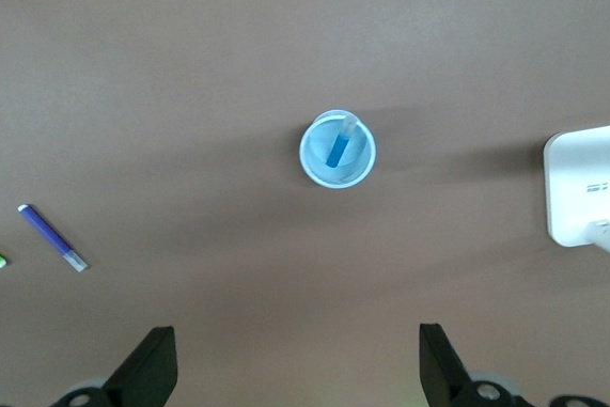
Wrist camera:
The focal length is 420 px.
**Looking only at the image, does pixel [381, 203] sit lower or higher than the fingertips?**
higher

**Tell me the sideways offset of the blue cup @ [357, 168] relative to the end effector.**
5.6 cm to the right

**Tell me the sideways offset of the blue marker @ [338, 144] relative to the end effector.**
3.2 cm to the right

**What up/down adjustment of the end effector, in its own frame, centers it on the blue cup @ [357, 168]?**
3.3 cm up

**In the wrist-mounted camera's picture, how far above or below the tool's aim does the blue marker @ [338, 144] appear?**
6.2 cm up

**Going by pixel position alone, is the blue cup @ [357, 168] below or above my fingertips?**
above

